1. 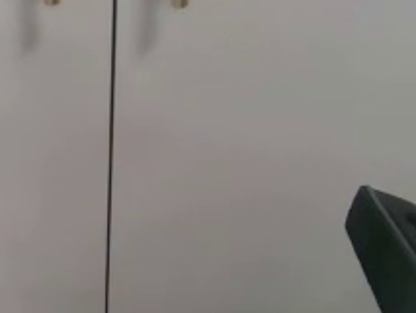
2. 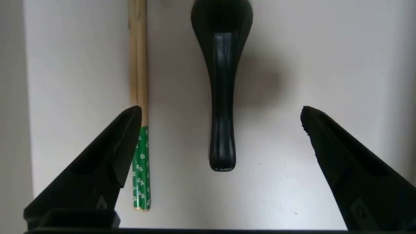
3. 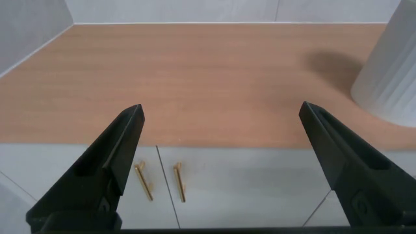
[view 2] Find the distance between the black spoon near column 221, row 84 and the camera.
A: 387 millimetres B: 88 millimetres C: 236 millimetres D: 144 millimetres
D
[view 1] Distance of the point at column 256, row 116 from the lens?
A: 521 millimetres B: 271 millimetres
A
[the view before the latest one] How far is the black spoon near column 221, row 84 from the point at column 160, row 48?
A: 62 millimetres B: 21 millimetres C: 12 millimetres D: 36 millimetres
A
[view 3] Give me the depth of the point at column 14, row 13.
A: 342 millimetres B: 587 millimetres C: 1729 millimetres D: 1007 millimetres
B
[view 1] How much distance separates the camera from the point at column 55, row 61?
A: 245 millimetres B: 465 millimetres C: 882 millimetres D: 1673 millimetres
B
